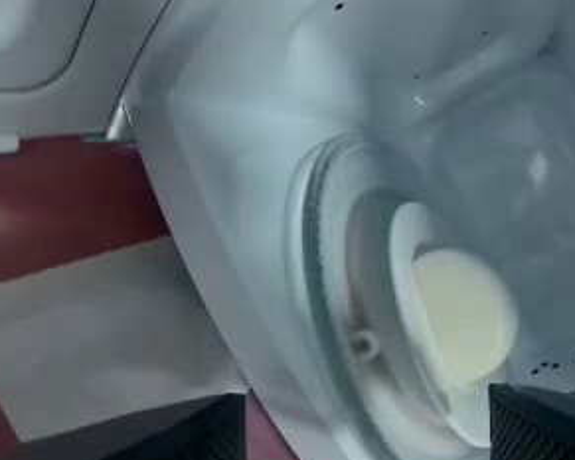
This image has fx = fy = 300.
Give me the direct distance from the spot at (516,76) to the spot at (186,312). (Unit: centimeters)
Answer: Approximately 31.3 centimeters.
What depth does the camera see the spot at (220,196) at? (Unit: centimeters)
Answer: The camera is 10.2 centimeters from the spot at (220,196).
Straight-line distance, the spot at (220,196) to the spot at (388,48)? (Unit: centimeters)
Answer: About 14.7 centimeters, straight-line.
